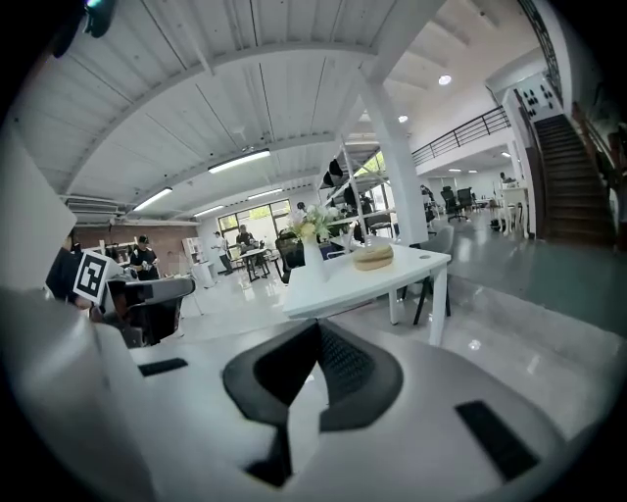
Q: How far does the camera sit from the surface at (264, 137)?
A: About 233 cm from the camera.
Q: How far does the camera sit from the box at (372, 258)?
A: About 70 cm from the camera.
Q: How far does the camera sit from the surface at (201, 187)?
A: About 335 cm from the camera.
